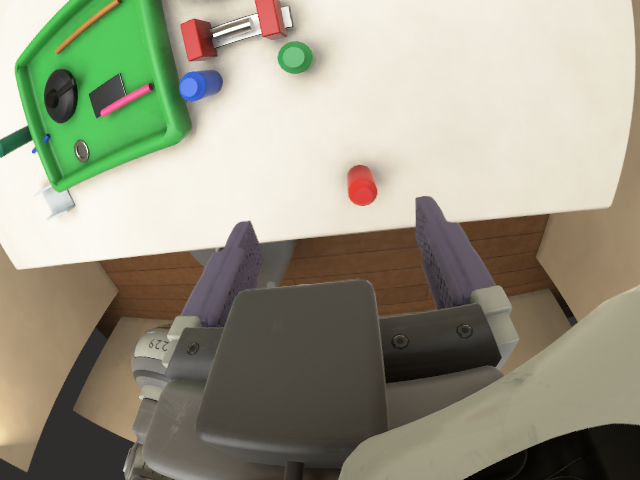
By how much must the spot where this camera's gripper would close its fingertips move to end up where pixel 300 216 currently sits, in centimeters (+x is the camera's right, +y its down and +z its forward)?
(-3.7, -2.8, 24.4)

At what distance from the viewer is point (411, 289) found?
1.48 m

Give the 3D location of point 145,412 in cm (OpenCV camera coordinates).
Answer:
(-39.0, 38.5, 43.3)

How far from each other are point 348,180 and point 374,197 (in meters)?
0.04

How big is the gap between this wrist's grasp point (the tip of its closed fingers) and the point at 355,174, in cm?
18.7

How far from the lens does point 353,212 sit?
39.3 centimetres

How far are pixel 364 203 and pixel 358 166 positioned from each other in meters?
0.06

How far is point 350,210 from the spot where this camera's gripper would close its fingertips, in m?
0.24

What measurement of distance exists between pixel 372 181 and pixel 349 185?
28mm

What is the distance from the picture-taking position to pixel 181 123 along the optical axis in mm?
292

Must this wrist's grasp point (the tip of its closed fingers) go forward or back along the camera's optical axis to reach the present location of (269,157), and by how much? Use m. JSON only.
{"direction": "forward", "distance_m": 0.192}

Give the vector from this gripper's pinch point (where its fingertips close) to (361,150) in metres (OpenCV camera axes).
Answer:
(0.045, -0.109, 0.179)

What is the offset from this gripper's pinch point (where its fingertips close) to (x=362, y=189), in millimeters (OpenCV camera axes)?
(41, -52, 150)

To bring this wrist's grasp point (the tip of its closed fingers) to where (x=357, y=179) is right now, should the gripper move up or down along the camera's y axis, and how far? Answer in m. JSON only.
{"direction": "up", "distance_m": 0.064}

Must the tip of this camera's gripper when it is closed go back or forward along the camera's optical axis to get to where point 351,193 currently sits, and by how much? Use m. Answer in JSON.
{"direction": "forward", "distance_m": 0.158}

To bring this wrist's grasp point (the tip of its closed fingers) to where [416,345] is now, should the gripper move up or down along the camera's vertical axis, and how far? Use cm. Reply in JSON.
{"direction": "down", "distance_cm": 3.3}

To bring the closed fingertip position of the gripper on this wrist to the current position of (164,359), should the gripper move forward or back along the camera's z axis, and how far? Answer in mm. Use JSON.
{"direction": "back", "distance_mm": 75}

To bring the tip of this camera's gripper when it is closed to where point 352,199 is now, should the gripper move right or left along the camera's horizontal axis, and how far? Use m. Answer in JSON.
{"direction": "right", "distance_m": 0.030}

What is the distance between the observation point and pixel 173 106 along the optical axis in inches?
10.83

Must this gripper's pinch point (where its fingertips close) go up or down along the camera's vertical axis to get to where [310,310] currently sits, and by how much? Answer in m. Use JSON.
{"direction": "down", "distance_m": 0.020}
